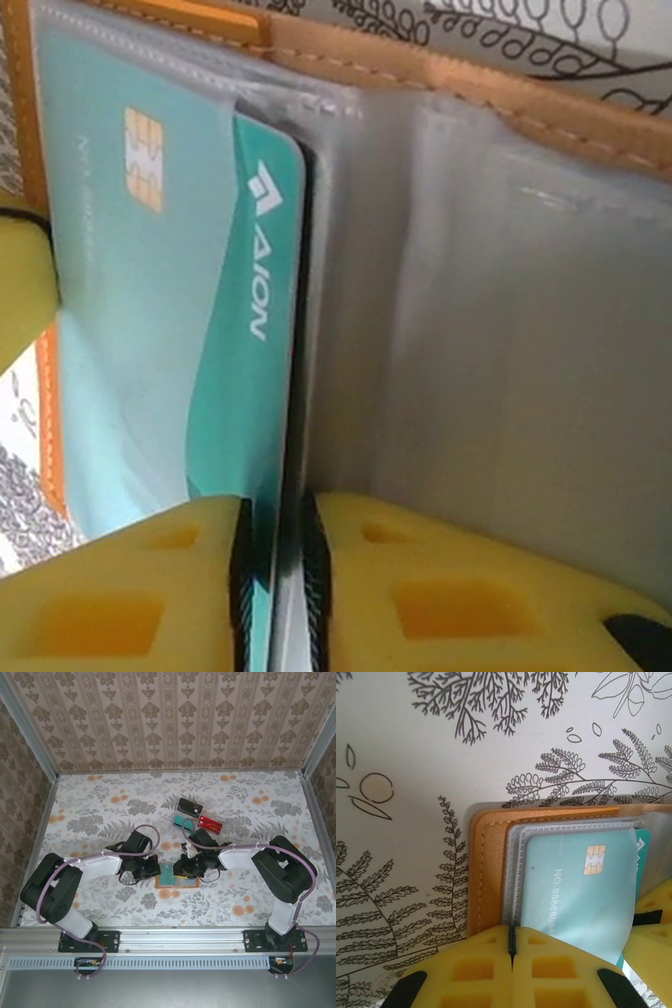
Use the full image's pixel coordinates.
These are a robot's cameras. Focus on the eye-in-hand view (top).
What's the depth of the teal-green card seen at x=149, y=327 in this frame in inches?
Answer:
4 inches
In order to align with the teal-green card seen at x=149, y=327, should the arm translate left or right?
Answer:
left
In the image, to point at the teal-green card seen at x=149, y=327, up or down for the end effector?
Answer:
up
